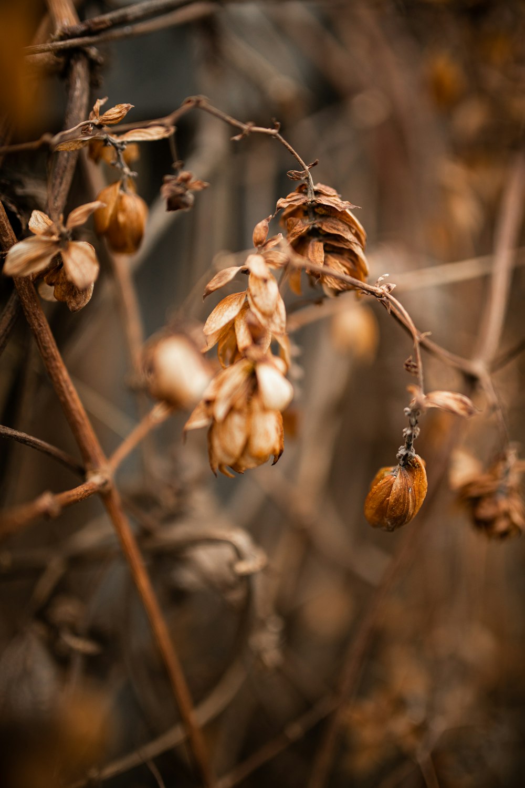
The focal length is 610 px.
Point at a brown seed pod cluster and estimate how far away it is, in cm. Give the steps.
Position in the image: (244, 414)
Edges: (223, 474), (266, 354)
Size in the image = √((266 - 223)² + (474 - 354)²) = 127 px
Actual size ≈ 2.6 cm
Distance = focal length · actual size / size in the image = 610 · 2.6 / 127 = 12.5 cm
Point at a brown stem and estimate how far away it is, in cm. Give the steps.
Position in the image: (396, 314)
Edges: (295, 255), (476, 373)
Size in the image = √((476 - 295)² + (373 - 255)²) = 216 px
Actual size ≈ 5.2 cm
Distance = focal length · actual size / size in the image = 610 · 5.2 / 216 = 14.7 cm
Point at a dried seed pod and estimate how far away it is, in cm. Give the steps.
Position in the image: (178, 371)
Edges: (167, 337), (188, 406)
Size in the image = √((188 - 167)² + (406 - 337)²) = 72 px
Actual size ≈ 2.2 cm
Distance = focal length · actual size / size in the image = 610 · 2.2 / 72 = 18.6 cm
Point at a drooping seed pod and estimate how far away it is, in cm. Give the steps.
Position in the image: (397, 494)
Edges: (374, 527), (422, 459)
Size in the image = √((422 - 374)² + (527 - 459)²) = 83 px
Actual size ≈ 1.9 cm
Distance = focal length · actual size / size in the image = 610 · 1.9 / 83 = 14.0 cm
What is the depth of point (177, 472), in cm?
24.5
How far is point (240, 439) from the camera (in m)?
0.124
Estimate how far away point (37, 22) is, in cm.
16.4
